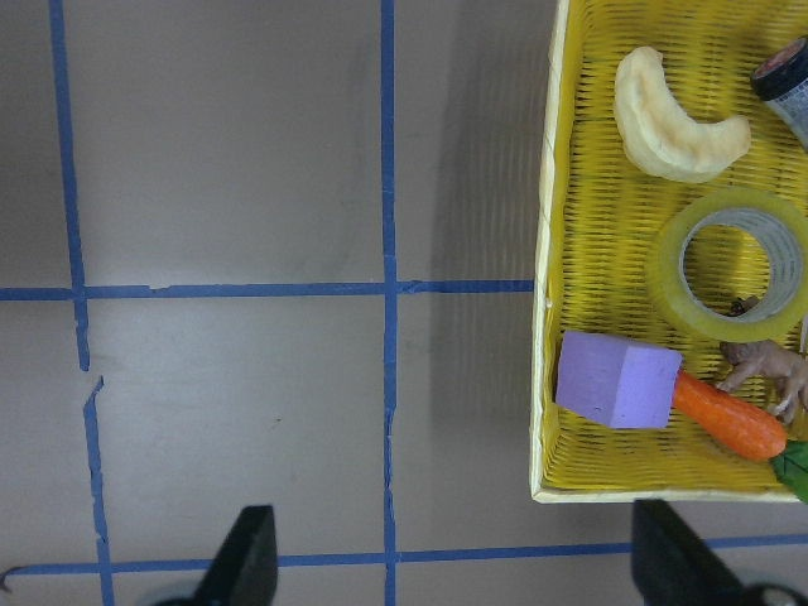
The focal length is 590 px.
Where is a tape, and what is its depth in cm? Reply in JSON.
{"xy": [766, 217], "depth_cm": 41.3}
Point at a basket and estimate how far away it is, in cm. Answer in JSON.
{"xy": [604, 211], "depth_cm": 46.1}
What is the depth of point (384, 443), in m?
0.490
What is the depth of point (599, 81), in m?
0.444
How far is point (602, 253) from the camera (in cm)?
46.6
